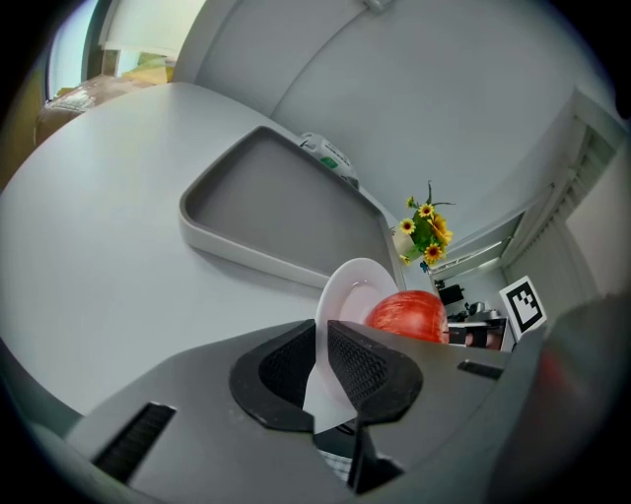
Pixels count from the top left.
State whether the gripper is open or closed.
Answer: slightly open, nearly closed
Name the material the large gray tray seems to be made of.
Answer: plastic
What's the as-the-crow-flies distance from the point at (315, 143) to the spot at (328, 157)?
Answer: 0.044 m.
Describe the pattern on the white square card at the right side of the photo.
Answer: black and white blocky marker
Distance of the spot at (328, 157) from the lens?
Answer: 0.301 m.
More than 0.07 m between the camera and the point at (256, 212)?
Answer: Yep.
